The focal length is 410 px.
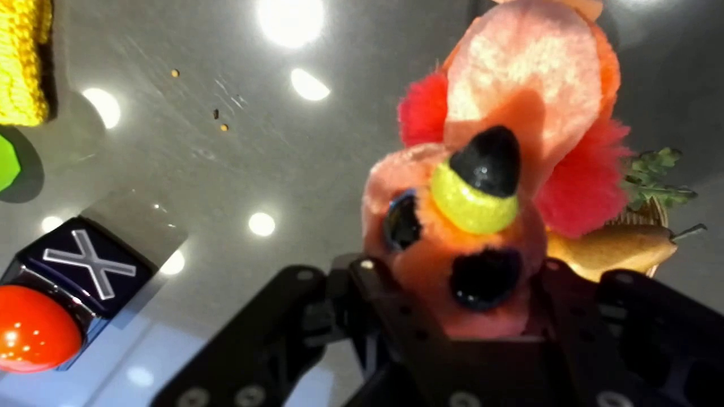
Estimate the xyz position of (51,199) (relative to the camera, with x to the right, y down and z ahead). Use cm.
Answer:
(-30.5, -0.5, 40.8)

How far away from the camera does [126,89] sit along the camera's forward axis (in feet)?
1.14

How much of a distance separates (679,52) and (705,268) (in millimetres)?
193

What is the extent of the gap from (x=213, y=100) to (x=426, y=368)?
322mm

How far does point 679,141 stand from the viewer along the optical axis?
319 millimetres

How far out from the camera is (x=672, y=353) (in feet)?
0.34

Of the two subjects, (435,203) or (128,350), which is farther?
(128,350)

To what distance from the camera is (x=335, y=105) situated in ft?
1.10

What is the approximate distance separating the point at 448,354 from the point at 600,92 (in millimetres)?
100

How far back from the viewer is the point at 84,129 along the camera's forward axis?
369 millimetres

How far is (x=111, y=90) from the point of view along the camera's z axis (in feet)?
1.15

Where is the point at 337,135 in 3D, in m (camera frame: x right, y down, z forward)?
(-0.020, -0.057, 0.346)

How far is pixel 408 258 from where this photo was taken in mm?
125

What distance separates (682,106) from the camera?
308 mm

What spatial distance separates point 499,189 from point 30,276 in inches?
15.84

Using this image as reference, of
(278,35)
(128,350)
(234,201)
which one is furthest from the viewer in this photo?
(128,350)

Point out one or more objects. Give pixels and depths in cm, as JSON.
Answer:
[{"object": "red dome", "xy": [36, 331], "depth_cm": 34.7}, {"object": "black box", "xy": [91, 263], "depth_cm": 38.4}, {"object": "leafy sprig", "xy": [651, 176], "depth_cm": 25.6}]

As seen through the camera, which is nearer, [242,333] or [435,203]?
[242,333]
